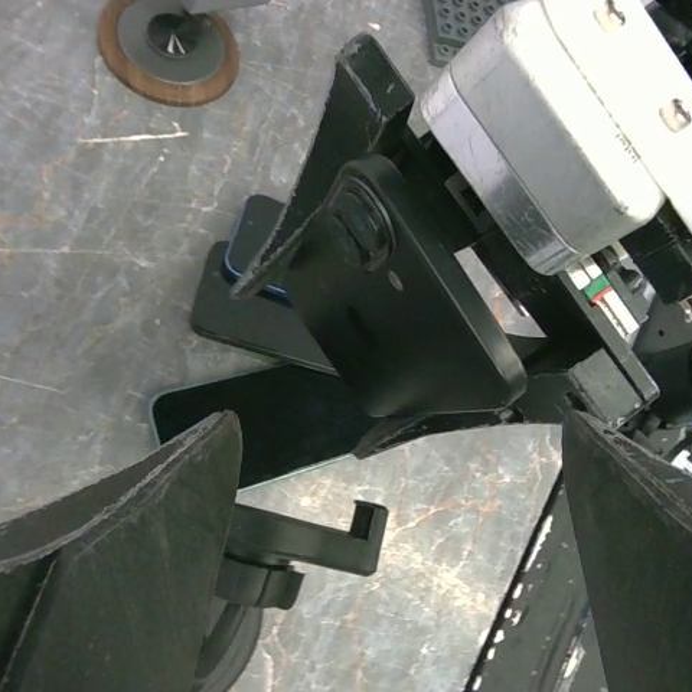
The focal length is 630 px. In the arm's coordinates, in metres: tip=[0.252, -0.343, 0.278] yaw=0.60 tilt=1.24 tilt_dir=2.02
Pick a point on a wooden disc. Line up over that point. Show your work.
Wooden disc: at (196, 92)
Going straight down, the gripper lands at: (241, 508)
Error right in the picture ≈ -0.055 m
Error up in the picture ≈ 0.281 m
Picture right, in the arm's axes = (cos(yaw), sin(yaw)) = (cos(0.60), sin(0.60)) = (0.825, 0.565)
Picture up, in the arm's axes = (-sin(yaw), cos(yaw)) = (-0.565, 0.825)
Move = error right * picture right + error up * picture up = -0.055 * (0.825, 0.565) + 0.281 * (-0.565, 0.825) = (-0.204, 0.201) m
Target = tip + move = (0.252, -0.343) + (-0.204, 0.201) = (0.048, -0.142) m
Distance to move = sqrt((-0.204)^2 + 0.201^2) = 0.286 m
Lined up before moving (within 0.02 m)? 0.286 >= 0.02, so no
